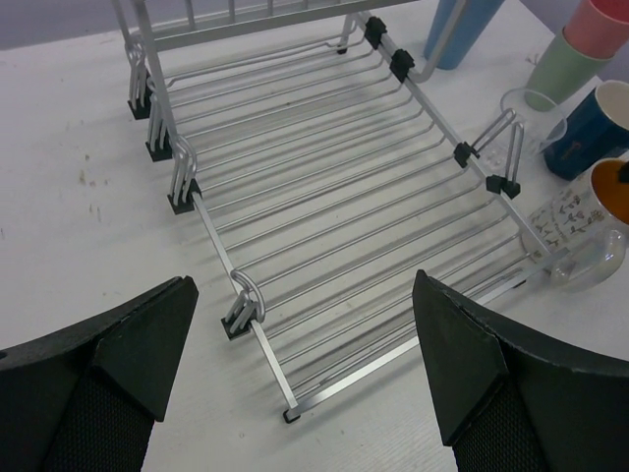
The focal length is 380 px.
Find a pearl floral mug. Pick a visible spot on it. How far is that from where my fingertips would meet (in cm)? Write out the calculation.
Where the fingertips would meet: at (299, 302), depth ≈ 14.8 cm
Pearl floral mug: at (584, 220), depth ≈ 37.7 cm
Forward = object depth - fingertip depth = 37.7 - 14.8 = 22.9 cm
Right of the fingertips ≈ 27.0 cm
Down from the fingertips ≈ -4.3 cm
Straight-line distance = √(forward² + right² + down²) = √(22.9² + 27.0² + (-4.3)²) = 35.7 cm
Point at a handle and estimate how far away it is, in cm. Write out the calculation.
Location: (597, 258)
Opposite edges: (578, 245), (603, 279)
Span in the image = √((603 - 578)² + (279 - 245)²) = 42 px
Physical span ≈ 4.0 cm
Distance = focal length × physical span / span in the image = 380 × 4.0 / 42 = 36.2 cm
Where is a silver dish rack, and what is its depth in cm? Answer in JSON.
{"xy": [319, 172], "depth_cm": 48.0}
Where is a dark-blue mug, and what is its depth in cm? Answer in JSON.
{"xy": [597, 135], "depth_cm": 45.1}
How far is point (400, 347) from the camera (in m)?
0.298
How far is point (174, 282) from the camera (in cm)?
13.3
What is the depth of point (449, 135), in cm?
45.1
